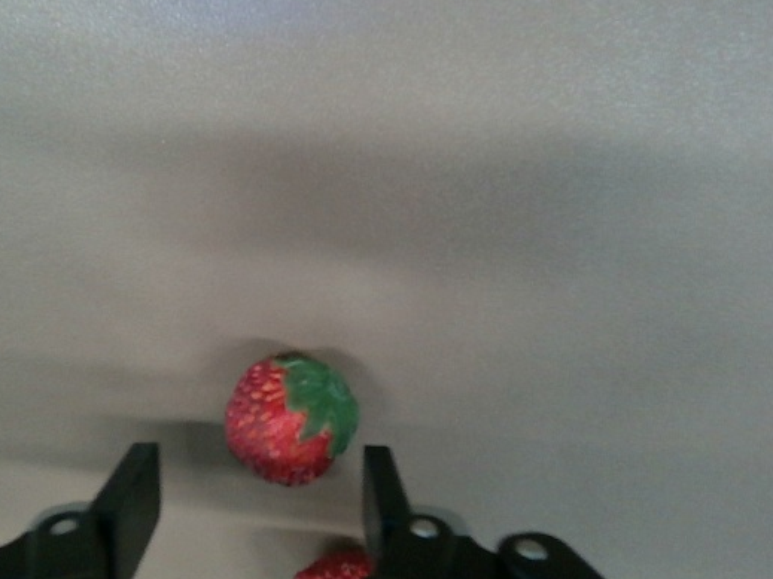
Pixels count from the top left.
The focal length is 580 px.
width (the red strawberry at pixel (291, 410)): 3.1 cm.
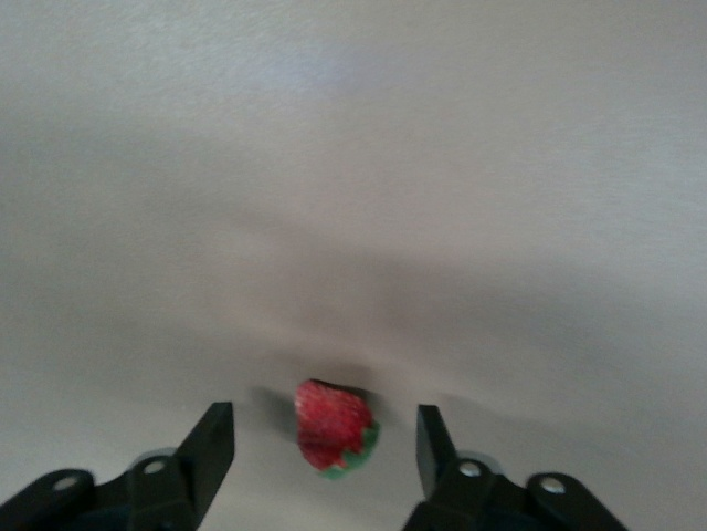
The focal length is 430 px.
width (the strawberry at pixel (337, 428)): 2.8 cm.
